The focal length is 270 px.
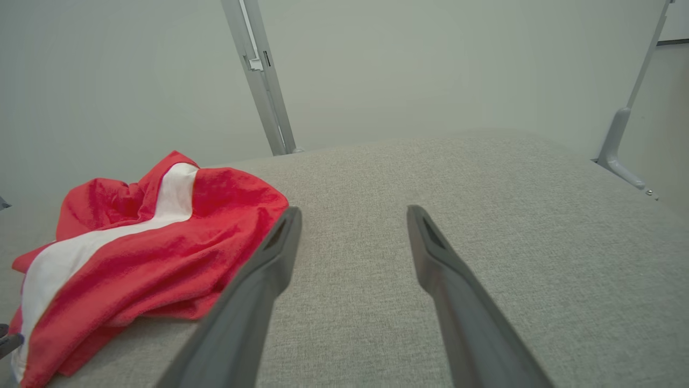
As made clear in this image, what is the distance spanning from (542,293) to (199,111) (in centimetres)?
75.0

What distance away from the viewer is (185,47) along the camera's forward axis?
58.3cm

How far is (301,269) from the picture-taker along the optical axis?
0.230 m

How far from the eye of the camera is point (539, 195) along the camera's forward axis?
0.900ft

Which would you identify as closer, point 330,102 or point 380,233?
point 380,233

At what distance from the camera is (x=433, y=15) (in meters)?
0.560

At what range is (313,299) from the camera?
20.7 cm

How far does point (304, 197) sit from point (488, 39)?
58.2cm

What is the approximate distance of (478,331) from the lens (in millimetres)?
62

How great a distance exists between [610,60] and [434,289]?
0.883 metres

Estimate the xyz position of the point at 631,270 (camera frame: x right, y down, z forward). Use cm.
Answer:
(22.2, 6.0, 19.4)

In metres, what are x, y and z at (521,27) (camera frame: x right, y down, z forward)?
(0.396, -0.370, 0.573)

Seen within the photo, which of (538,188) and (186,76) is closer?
(538,188)

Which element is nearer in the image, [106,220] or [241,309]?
[241,309]

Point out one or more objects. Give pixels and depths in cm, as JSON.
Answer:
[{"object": "garment", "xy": [140, 254], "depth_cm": 20.2}]

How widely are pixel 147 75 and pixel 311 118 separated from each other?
0.400 m

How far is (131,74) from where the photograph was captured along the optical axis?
60.9 centimetres

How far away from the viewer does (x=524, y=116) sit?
68.7 centimetres
